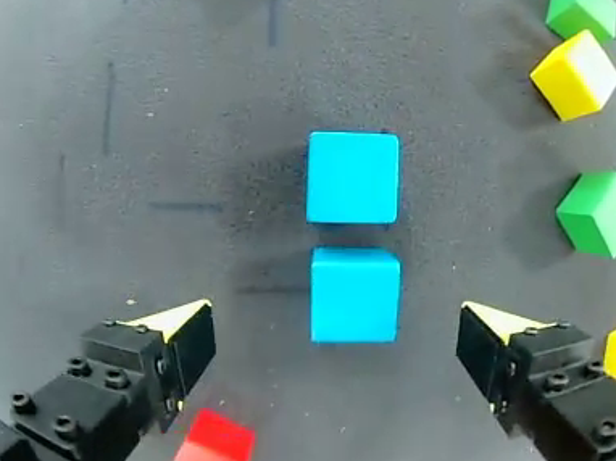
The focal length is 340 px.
Q1. I want to know how far the red cube at x=212, y=452 is from the camera.
A1. ~129 mm

Q2. Give an estimate of the distance between the red cube at x=212, y=452 and the spot at x=166, y=108.
A2. ~159 mm

Q3. Which of these two is further from the camera: the spot at x=336, y=411, the spot at x=353, y=257?
A3. the spot at x=336, y=411

Q4. i need the depth for the spot at x=99, y=207
A4. ~145 mm

Q5. Find the distance between the spot at x=589, y=168 and the camera.
A5. ~134 mm

Q6. Is the spot at x=166, y=108 in excess of 60 mm from the lens? Yes or no?
A6. yes

